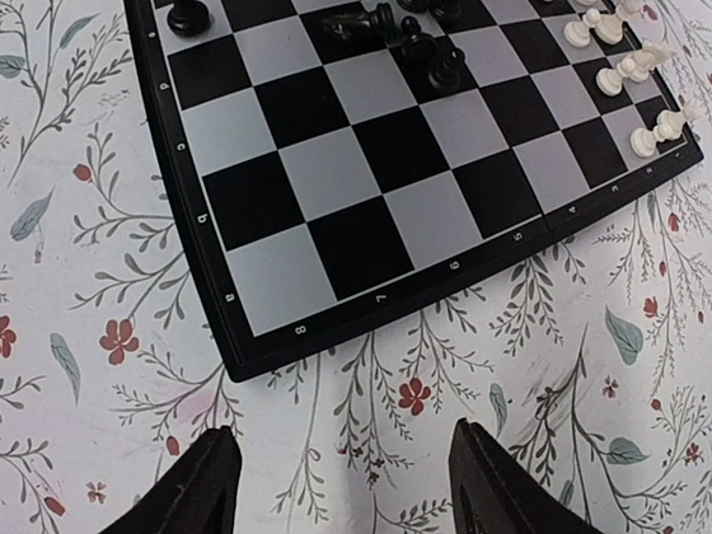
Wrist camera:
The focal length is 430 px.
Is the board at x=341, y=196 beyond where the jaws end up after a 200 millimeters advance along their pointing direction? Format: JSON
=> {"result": false}
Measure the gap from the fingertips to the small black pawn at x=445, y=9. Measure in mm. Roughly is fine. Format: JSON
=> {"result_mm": 190}
